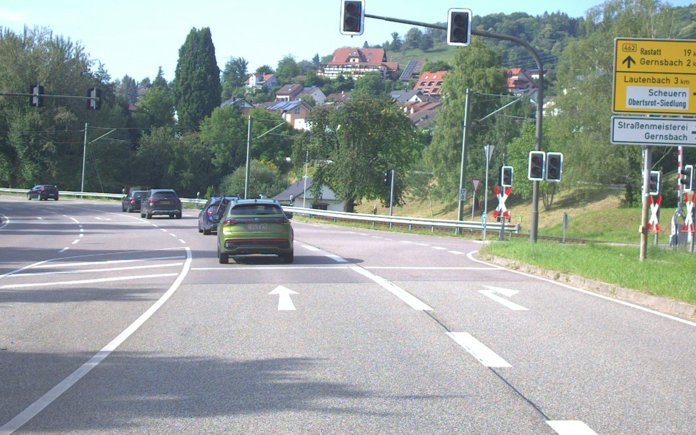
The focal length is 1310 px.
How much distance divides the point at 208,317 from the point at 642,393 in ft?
24.3

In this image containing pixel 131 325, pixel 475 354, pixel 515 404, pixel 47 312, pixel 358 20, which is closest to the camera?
pixel 515 404

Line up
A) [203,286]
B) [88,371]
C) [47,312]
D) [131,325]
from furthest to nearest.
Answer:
[203,286] → [47,312] → [131,325] → [88,371]

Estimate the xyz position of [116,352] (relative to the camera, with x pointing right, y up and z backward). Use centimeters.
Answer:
(-224, -130, -1270)

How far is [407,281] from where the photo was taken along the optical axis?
2319 cm

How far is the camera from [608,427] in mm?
8743

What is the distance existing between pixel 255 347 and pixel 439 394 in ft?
11.5

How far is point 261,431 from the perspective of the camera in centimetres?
849

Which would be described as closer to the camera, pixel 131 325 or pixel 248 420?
pixel 248 420

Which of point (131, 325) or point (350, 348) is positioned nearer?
point (350, 348)

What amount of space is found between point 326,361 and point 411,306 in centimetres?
619

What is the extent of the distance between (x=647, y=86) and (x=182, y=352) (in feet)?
51.8

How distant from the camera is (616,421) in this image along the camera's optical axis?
9105 mm

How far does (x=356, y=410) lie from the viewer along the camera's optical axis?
928 cm

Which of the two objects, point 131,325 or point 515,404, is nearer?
point 515,404

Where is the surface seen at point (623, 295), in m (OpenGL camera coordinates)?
(4.34, -1.21, -20.57)

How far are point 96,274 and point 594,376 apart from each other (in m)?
15.7

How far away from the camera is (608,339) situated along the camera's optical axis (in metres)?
14.4

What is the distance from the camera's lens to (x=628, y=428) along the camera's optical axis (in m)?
8.70

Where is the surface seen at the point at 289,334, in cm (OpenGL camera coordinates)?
(-65, -128, -1444)

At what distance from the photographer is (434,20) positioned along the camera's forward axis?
35495 millimetres

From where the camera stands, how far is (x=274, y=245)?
28954 mm

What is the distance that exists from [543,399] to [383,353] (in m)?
3.05
